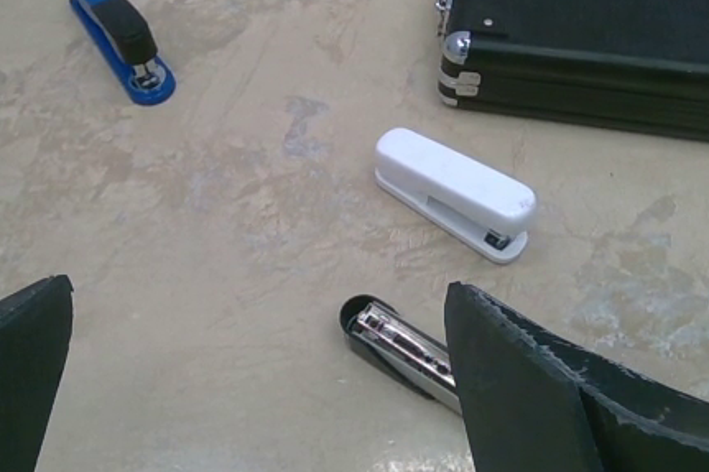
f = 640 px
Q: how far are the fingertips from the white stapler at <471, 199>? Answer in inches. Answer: The gap is 9.6in.
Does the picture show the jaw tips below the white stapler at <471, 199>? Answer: Yes.
